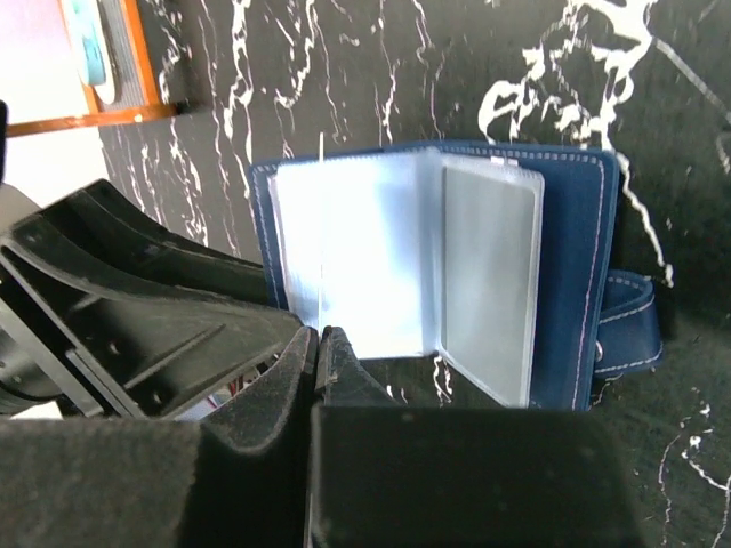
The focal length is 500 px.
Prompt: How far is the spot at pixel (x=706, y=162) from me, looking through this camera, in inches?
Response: 5.6 inches

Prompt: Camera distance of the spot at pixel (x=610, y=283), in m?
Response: 0.167 metres

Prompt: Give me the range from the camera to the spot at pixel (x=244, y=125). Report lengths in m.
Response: 0.324 metres

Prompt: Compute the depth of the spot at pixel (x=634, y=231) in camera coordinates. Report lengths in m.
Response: 0.163 metres

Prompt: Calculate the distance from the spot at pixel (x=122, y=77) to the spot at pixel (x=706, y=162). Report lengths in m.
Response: 0.430 metres

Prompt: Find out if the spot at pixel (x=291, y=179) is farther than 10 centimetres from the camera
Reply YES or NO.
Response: YES

